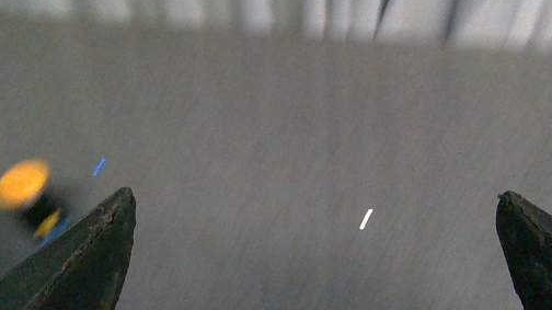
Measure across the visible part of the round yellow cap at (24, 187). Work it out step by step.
Actual size: about 2.9 cm
Opposite edges: (7, 170), (34, 197)
Size in pixels = sqrt((34 - 7)^2 + (197 - 170)^2) = 38 px
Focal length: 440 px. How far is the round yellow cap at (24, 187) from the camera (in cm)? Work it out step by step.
Depth = focal length * actual size / size in pixels = 440 * 2.9 / 38 = 33.6 cm
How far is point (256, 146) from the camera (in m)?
0.44
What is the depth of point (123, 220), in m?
0.09
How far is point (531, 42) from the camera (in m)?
0.58
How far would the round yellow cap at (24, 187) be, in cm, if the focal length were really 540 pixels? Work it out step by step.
Depth = focal length * actual size / size in pixels = 540 * 2.9 / 38 = 41.2 cm
